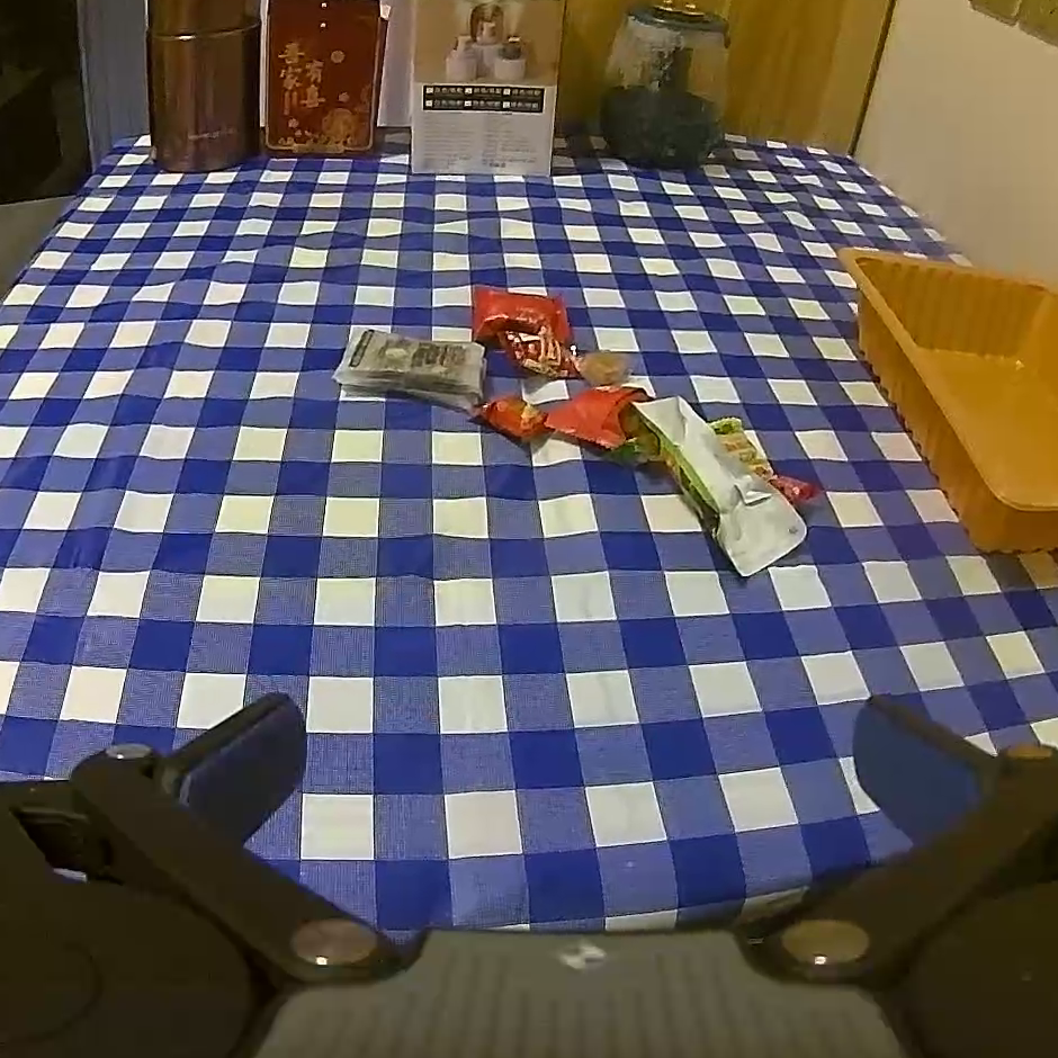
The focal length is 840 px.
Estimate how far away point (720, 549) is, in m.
0.42
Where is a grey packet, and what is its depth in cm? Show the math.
Position in the image: (413, 367)
Opposite edges: (343, 356), (482, 378)
Apparent size = √((482 - 343)² + (378 - 356)²) = 141 px
Physical size ≈ 8.5 cm
Depth = focal length · physical size / apparent size = 840 · 8.5 / 141 = 50.6 cm
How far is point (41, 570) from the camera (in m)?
0.35
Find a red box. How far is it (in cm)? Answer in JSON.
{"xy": [324, 70], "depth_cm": 68.9}
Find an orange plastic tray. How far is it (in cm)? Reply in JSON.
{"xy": [1042, 403], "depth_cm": 57.9}
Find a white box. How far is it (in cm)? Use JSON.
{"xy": [485, 70], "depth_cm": 68.5}
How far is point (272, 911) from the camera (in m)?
0.06
